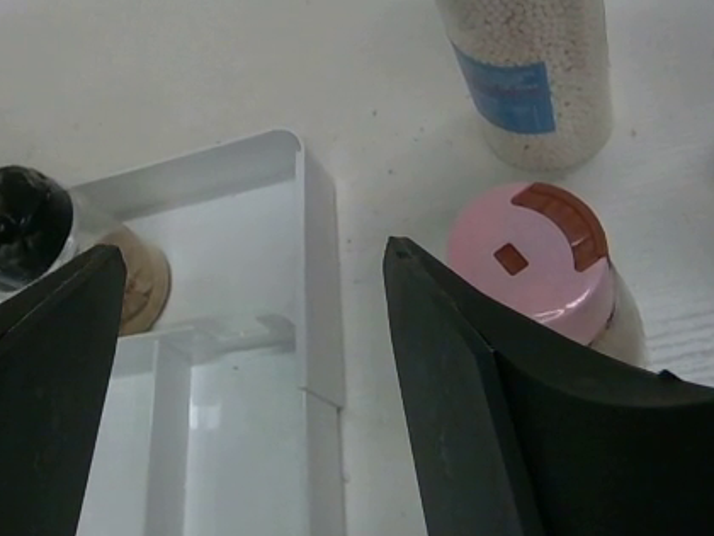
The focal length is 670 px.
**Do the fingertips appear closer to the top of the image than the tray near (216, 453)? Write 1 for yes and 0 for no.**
1.

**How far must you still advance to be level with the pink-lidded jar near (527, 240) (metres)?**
Roughly 0.029 metres ahead of the tips.

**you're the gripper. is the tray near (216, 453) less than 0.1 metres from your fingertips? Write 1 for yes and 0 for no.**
0

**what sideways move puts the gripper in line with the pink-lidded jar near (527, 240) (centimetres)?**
Around 8.0 centimetres right.

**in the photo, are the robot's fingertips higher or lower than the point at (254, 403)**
In the photo, the robot's fingertips appear higher than the point at (254, 403).

